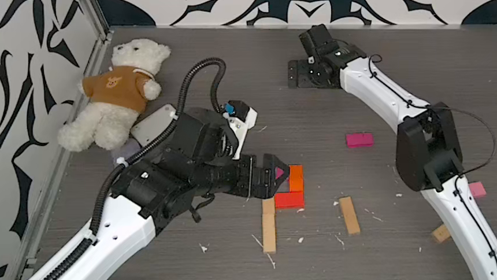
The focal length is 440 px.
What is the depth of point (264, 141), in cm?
102.3
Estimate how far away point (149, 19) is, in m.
1.236
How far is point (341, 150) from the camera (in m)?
0.998
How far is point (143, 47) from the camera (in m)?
1.067
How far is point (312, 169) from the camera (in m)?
0.958
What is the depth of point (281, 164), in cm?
71.0
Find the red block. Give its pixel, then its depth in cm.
(293, 199), 91.3 cm
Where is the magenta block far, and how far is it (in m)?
(355, 139), 1.000 m
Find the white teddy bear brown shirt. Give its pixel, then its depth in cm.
(117, 95), 99.6 cm
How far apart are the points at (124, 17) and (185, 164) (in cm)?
78.3
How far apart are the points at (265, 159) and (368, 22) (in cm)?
70.5
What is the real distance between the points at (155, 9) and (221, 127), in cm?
72.8
